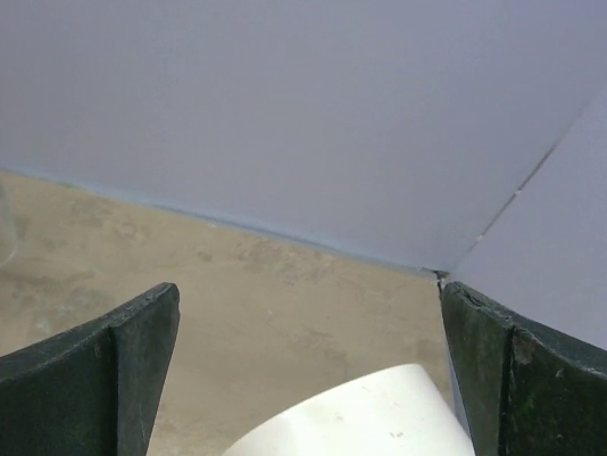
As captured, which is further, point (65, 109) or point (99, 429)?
point (65, 109)

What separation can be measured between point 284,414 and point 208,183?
47.0cm

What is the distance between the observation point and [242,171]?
2.310 ft

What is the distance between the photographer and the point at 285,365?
0.612m

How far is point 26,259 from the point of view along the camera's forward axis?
61.9cm

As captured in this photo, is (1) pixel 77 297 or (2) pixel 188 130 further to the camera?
(2) pixel 188 130

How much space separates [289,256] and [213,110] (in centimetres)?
26.1

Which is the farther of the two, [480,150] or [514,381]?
[480,150]

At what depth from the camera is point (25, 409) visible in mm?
70

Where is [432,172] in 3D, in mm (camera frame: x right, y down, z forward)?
(196, -84, 678)

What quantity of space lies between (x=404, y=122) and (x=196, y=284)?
381 mm

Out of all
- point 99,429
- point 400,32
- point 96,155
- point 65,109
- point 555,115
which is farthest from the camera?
point 96,155

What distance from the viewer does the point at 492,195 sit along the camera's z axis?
699 mm

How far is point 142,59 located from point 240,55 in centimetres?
13.1

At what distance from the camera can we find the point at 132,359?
11.0 centimetres

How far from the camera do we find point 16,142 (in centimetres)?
69.8

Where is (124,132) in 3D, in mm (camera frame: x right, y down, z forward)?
(-266, -142, 671)

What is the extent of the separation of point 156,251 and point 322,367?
0.305 meters

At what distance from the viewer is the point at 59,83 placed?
0.625 metres

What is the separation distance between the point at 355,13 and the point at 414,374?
41.2 centimetres

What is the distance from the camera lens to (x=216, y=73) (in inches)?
23.53

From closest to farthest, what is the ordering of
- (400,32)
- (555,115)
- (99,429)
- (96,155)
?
1. (99,429)
2. (400,32)
3. (555,115)
4. (96,155)

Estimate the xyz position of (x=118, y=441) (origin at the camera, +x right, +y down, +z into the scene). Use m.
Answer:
(-0.043, 0.050, 0.102)
